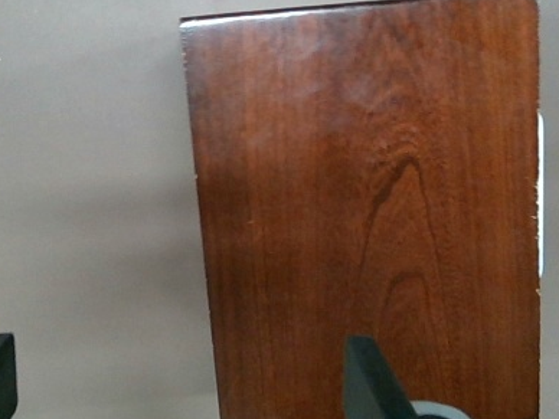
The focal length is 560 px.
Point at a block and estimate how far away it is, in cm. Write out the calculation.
Position in the image: (366, 131)
Opposite edges: (202, 237), (536, 204)
Size in pixels = √((536 - 202)² + (237 - 204)²) = 336 px
Real size ≈ 25.2 cm
Depth = focal length · real size / size in pixels = 560 · 25.2 / 336 = 42.0 cm
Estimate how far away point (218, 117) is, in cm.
39.8
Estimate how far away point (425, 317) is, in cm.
42.8
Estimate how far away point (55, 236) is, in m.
0.621
